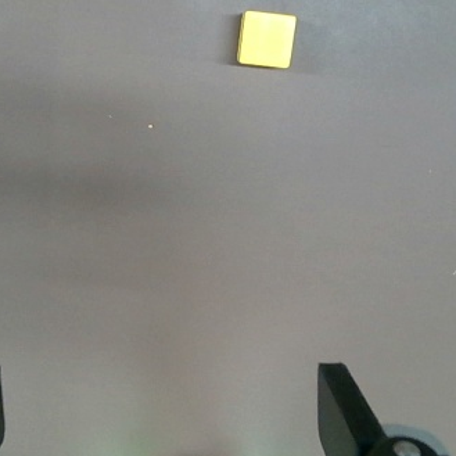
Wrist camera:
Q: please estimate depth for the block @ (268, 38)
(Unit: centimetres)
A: About 51.5 centimetres from the camera.
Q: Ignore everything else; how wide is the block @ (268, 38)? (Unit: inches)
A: Around 2.1 inches across.
